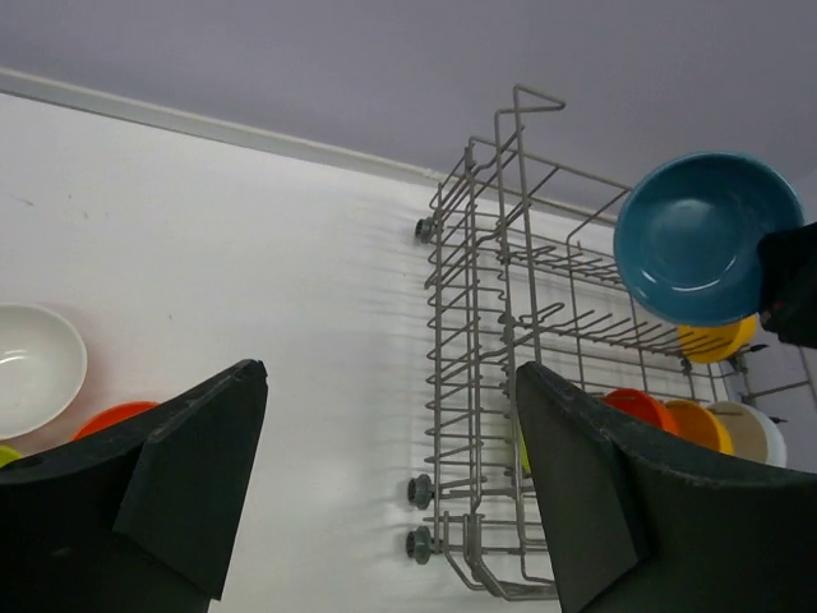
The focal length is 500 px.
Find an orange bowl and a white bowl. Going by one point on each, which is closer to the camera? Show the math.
Orange bowl: at (631, 396), depth ~ 56.1 cm
White bowl: at (44, 356), depth ~ 45.0 cm
Depths: 45.0 < 56.1
Closer to the camera: white bowl
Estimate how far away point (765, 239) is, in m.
0.344
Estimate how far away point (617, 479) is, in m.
0.076
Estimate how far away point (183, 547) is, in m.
0.093
